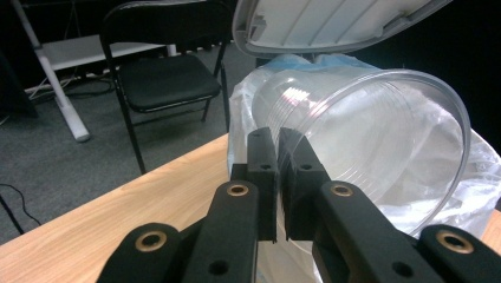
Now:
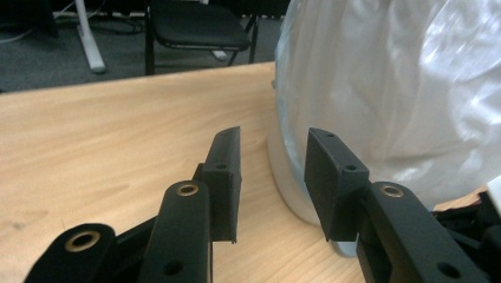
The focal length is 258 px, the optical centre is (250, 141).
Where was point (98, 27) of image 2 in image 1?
[75, 93]
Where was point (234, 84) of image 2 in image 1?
[205, 167]
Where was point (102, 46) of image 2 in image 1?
[82, 112]
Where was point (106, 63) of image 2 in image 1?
[89, 129]
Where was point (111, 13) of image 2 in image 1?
[85, 75]
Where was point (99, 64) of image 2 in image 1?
[83, 132]
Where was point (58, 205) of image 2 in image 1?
out of view
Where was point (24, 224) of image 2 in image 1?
out of view
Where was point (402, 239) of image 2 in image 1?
on the gripper
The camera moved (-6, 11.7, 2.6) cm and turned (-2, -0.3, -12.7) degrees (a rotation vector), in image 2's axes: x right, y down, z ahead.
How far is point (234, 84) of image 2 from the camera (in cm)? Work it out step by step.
Match in image 1: (205, 167)
Lens distortion: small
Without the rotation = (205, 167) rotated by (2, 0.3, 12.7) degrees = (203, 148)
Parallax in y = 148 − 84 = 64 px
Pixels from centre = 148 − 141 = 7 px
Depth = (focal length × move down − pixels from centre × move ahead) ÷ parallax = (258 × 11.7 − 7 × 2.6) ÷ 64 = (3018.6 − 18.2) ÷ 64 = 3000.4 ÷ 64 = 46.9 cm
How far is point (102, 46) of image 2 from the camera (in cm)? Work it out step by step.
Match in image 1: (82, 112)
Lens distortion: small
Without the rotation = (82, 112) rotated by (2, 0.3, 12.7) degrees = (94, 67)
Parallax in y = 67 − 46 = 21 px
Pixels from centre = 67 − 141 = -74 px
Depth = (focal length × move down − pixels from centre × move ahead) ÷ parallax = (258 × 11.7 − (-74) × 2.6) ÷ 21 = (3018.6 − (-192.4)) ÷ 21 = 3211 ÷ 21 = 152.9 cm
